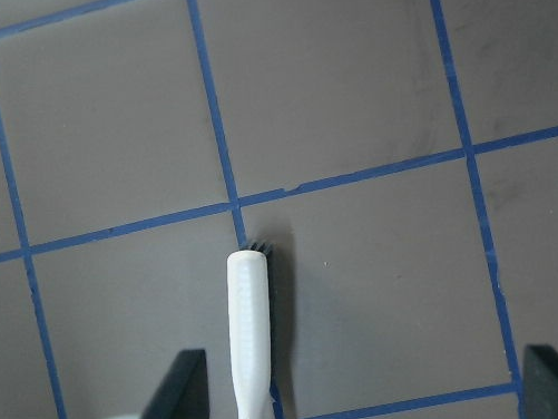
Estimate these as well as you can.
What left-right shift would put the TCP in line with the white brush handle @ x=248, y=299 in cm? Tell me briefly. -> It's 8 centimetres to the left.
